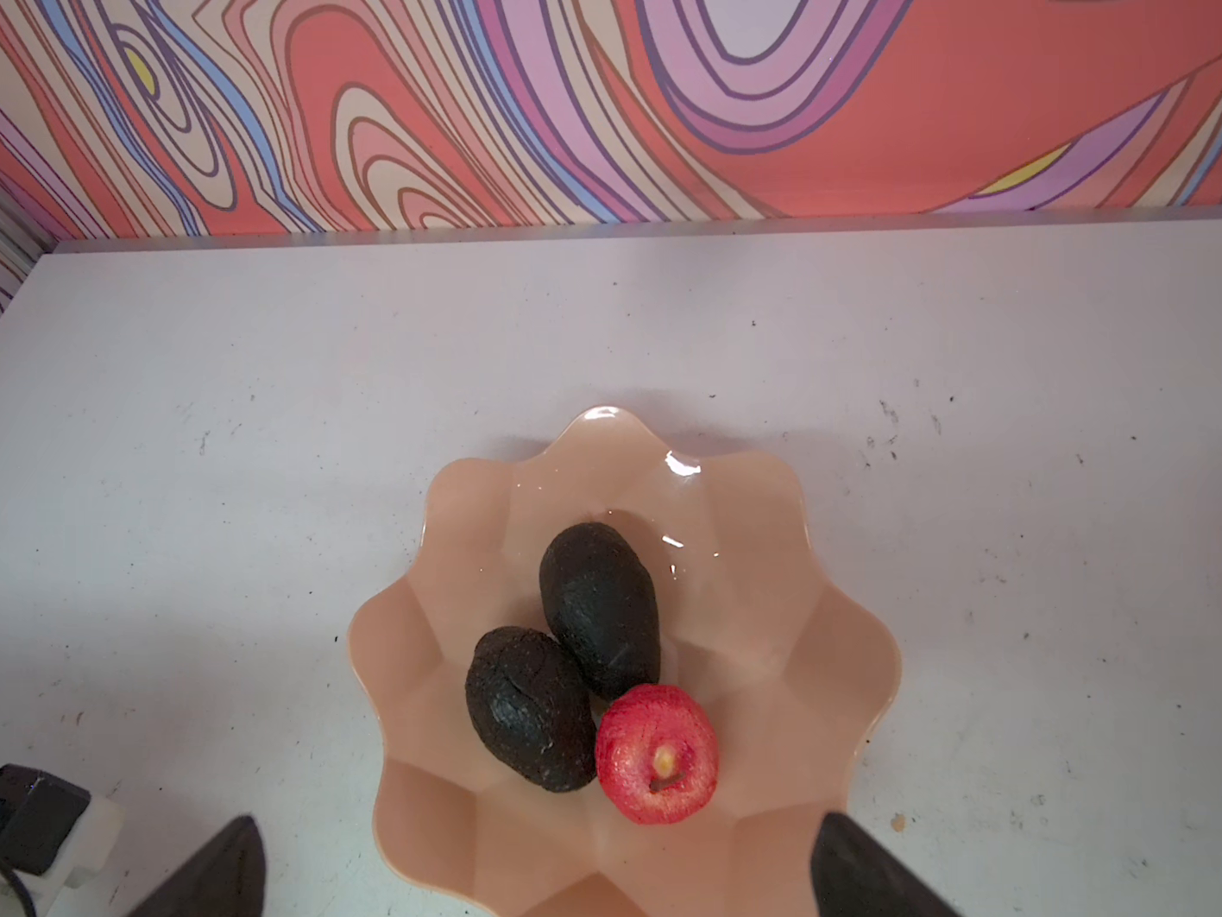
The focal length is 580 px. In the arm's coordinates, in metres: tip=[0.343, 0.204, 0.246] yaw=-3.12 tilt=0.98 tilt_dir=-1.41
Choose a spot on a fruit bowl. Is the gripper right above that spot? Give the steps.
Fruit bowl: pixel (610, 894)
Spot straight below the gripper: (611, 850)
Gap right in the picture ≈ 0.000 m
Gap up in the picture ≈ -0.016 m
Picture right, in the arm's axes = (cos(yaw), sin(yaw)) = (cos(-3.12), sin(-3.12)) = (-1.000, -0.022)
Picture up, in the arm's axes = (-sin(yaw), cos(yaw)) = (0.022, -1.000)
Move = gap right · picture right + gap up · picture up = 0.000 · (-1.000, -0.022) + (-0.016) · (0.022, -1.000) = (0.000, 0.016) m
Target = tip + move = (0.343, 0.204) + (0.000, 0.016) = (0.343, 0.220) m
Distance to move = √(0.000² + 0.016²) = 0.016 m
Lined up (within 0.02 m)? 0.016 < 0.02, so yes
